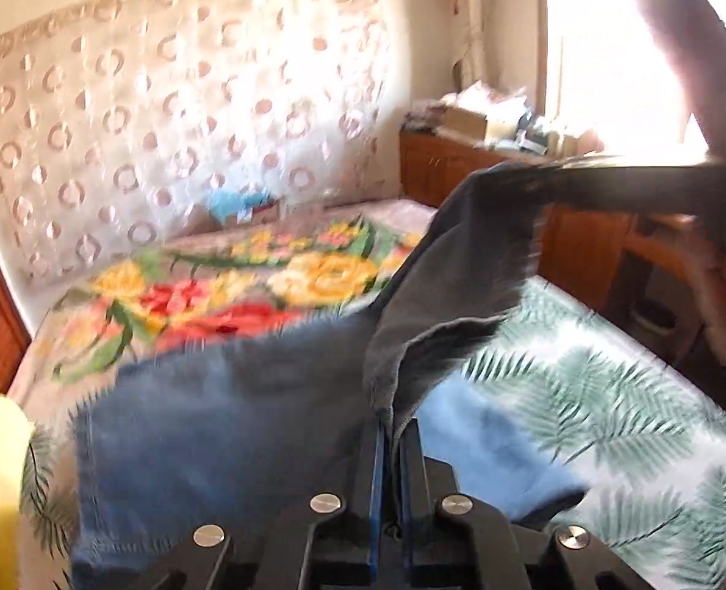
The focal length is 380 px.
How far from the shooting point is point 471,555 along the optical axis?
0.06 metres

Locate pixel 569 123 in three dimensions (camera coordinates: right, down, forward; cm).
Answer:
(100.3, -89.6, 154.6)

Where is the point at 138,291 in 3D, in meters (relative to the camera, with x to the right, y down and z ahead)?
(-0.676, -0.027, 0.993)

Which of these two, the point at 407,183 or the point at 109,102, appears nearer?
the point at 109,102

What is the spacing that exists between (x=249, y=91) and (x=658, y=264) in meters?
1.92

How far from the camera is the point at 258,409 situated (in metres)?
0.25

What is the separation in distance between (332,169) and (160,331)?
1428mm

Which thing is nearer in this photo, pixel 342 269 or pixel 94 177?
pixel 342 269

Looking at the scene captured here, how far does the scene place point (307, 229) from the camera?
1349 mm

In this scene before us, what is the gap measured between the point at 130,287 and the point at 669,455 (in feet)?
4.16

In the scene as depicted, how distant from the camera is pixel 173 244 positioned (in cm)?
123.2

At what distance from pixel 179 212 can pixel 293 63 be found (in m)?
0.95

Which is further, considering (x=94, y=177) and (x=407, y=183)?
(x=407, y=183)

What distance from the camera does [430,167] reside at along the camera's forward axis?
196.0cm

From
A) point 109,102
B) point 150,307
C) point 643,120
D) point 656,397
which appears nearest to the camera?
point 656,397

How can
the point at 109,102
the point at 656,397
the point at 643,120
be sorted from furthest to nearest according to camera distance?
the point at 109,102, the point at 643,120, the point at 656,397

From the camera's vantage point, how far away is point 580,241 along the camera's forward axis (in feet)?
4.11

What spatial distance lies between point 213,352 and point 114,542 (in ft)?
0.54

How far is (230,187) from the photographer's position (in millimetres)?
1826

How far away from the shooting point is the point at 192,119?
1578mm

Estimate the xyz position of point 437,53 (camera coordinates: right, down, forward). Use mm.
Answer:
(417, -1508, 1949)

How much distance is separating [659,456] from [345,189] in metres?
2.02

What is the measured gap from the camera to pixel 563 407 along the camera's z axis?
0.29 metres
